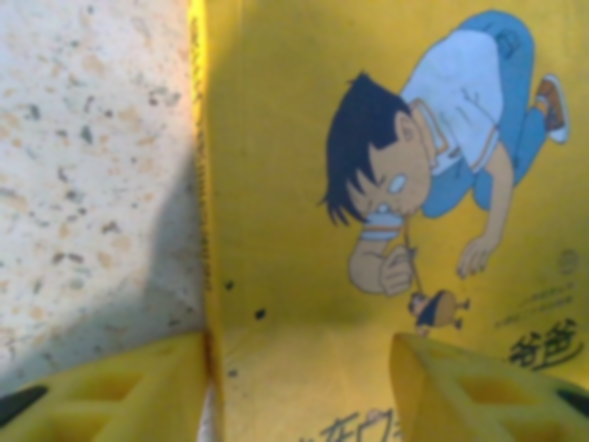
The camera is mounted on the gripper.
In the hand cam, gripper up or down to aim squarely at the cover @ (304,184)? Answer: Up
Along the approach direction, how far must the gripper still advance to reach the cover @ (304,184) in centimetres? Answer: 1.2 centimetres
